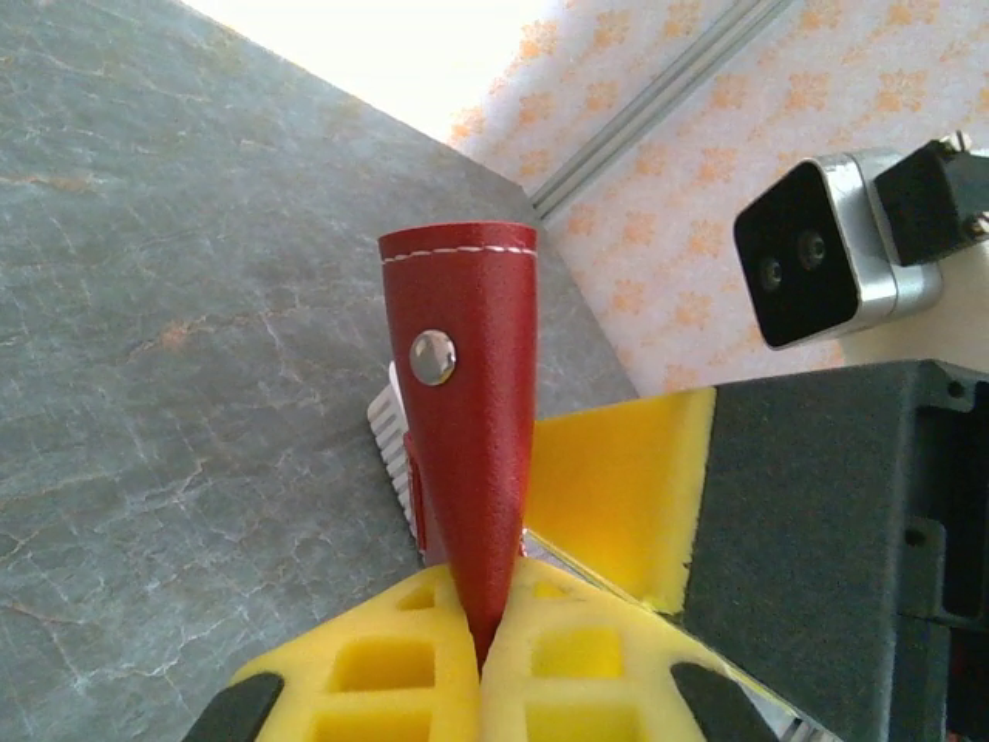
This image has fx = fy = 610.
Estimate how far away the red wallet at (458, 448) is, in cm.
7.4
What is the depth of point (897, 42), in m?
0.654
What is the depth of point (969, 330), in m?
0.130
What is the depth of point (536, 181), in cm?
88.9
